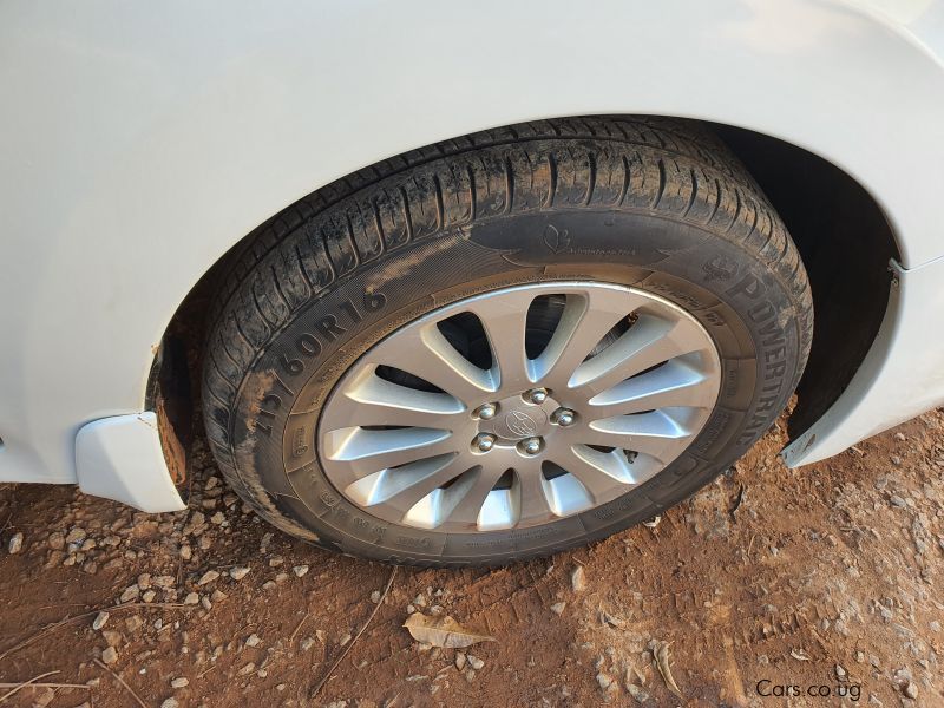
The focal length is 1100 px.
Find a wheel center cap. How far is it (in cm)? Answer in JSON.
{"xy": [519, 419], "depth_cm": 117.7}
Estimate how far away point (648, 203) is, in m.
1.014
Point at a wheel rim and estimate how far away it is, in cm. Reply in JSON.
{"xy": [519, 406], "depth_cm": 116.2}
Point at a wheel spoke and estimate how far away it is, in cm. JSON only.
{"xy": [635, 353], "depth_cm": 114.6}
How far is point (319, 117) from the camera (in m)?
0.890
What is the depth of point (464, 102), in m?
0.903
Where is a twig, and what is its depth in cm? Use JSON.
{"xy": [355, 636], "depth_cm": 134.0}
